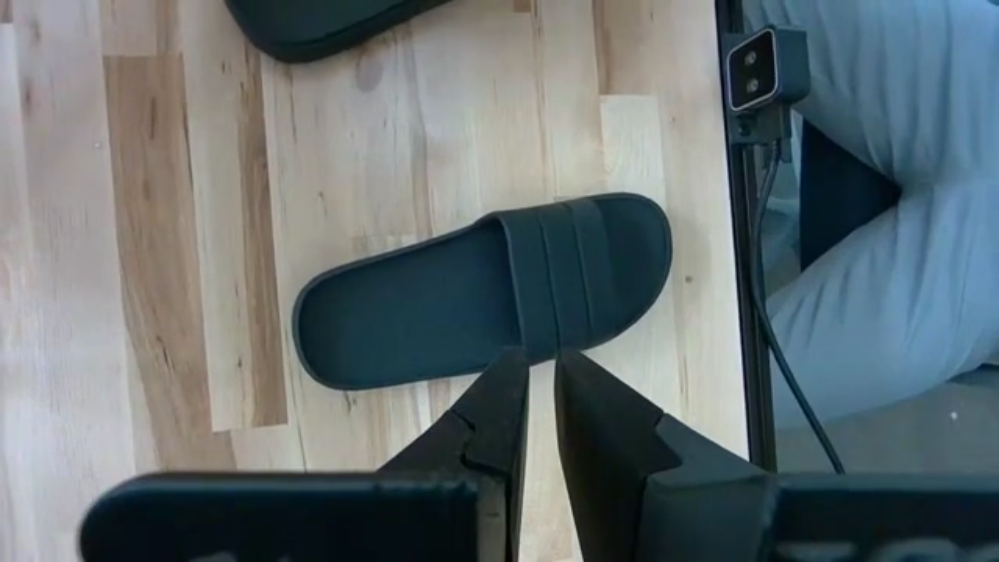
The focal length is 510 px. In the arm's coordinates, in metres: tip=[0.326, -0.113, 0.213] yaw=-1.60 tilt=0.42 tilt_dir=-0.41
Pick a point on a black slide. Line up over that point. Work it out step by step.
Black slide: at (539, 281)
Going straight down, the gripper lands at: (465, 330)
Error right in the picture ≈ 0.039 m
Error up in the picture ≈ 0.028 m
Picture right, in the arm's axes = (cos(yaw), sin(yaw)) = (cos(-1.60), sin(-1.60)) = (-0.029, -1.000)
Picture up, in the arm's axes = (-sin(yaw), cos(yaw)) = (1.000, -0.029)
Move = error right * picture right + error up * picture up = 0.039 * (-0.029, -1.000) + 0.028 * (1.000, -0.029) = (0.027, -0.040) m
Target = tip + move = (0.326, -0.113) + (0.027, -0.040) = (0.353, -0.153) m
Distance to move = sqrt(0.027^2 + (-0.040)^2) = 0.048 m
Lined up before moving (within 0.02 m)? 0.048 >= 0.02, so no
